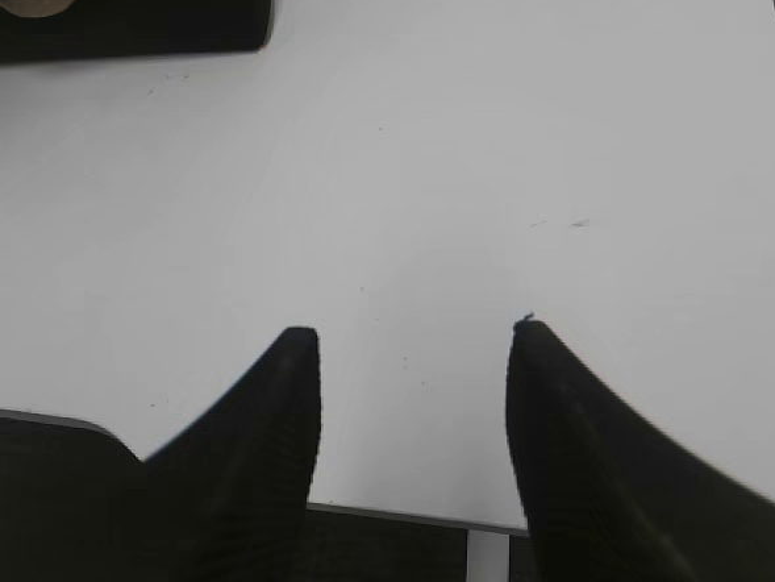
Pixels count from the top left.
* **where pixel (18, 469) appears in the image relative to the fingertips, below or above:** below
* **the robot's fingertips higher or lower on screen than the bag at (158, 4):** lower
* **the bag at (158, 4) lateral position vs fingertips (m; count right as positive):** -0.161
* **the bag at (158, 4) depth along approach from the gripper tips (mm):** 352
